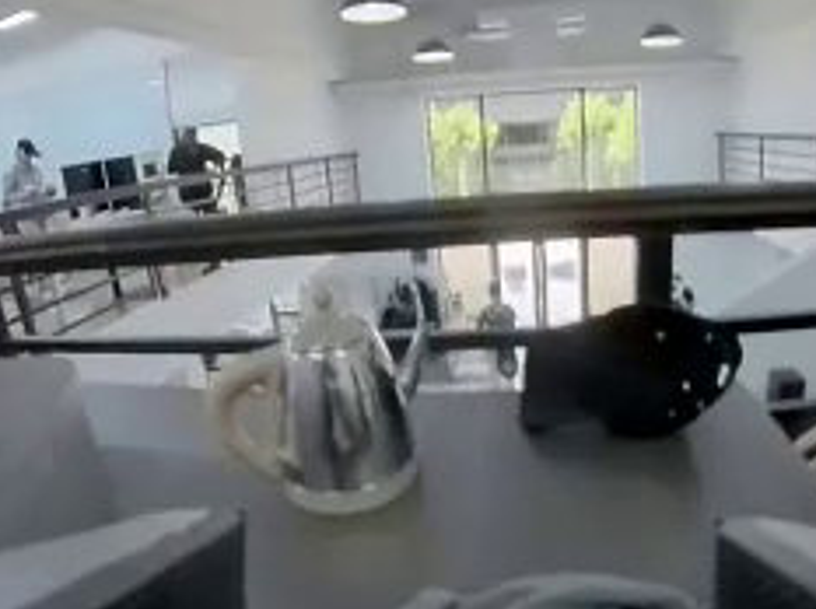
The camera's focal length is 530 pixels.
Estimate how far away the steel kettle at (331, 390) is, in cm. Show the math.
Physical size ≈ 18.8 cm
Edges: (273, 343), (414, 459)
Size in pixels = sqrt((414 - 273)^2 + (459 - 343)^2) = 183 px
Depth = focal length * physical size / size in pixels = 530 * 18.8 / 183 = 54.4 cm
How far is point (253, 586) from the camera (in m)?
0.410
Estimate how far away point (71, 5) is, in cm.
257.3
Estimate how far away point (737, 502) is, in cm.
47.3
